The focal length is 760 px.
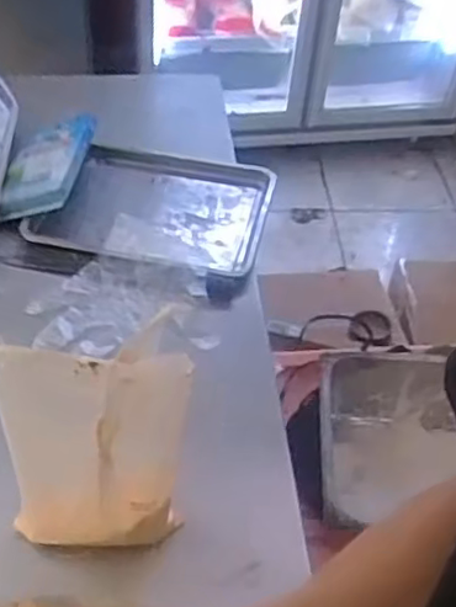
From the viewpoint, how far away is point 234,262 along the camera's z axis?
1.01m

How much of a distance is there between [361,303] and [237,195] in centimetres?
68.5

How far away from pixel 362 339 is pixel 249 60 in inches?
45.29

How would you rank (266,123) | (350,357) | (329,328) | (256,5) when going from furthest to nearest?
1. (266,123)
2. (256,5)
3. (329,328)
4. (350,357)

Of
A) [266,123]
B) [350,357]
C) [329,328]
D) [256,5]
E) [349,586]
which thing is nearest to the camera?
[349,586]

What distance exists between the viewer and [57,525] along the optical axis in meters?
0.69

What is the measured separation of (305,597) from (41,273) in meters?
0.64

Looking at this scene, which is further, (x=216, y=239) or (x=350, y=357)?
(x=350, y=357)

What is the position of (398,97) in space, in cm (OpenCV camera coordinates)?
(50.3, -60.6, 235.7)

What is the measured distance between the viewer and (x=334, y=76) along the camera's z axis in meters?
2.25

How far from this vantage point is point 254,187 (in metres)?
1.13

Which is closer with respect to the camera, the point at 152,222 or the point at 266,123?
the point at 152,222

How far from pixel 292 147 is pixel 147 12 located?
0.57m

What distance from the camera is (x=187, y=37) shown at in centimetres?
218.4

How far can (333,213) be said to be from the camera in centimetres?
231.2

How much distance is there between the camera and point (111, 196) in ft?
3.50

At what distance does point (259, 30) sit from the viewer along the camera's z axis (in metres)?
2.23

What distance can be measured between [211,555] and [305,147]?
1799mm

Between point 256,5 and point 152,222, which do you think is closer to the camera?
point 152,222

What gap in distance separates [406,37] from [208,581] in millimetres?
1885

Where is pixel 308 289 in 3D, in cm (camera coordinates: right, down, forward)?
(17.4, -2.8, 167.8)

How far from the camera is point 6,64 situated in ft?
8.00

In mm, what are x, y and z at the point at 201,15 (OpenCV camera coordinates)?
(-74, -780, 2152)
